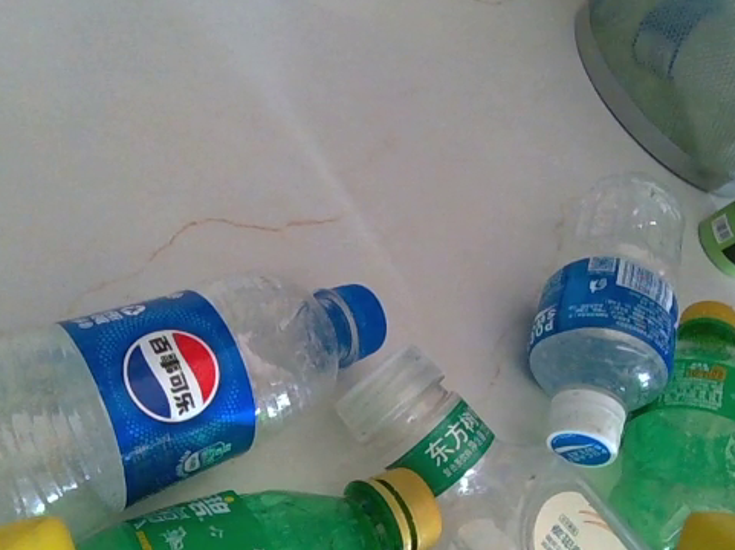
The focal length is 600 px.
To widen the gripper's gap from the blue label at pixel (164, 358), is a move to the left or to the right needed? right
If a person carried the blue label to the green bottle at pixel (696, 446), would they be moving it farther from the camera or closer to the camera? farther
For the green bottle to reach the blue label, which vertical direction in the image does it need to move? up
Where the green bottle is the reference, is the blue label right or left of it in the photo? left
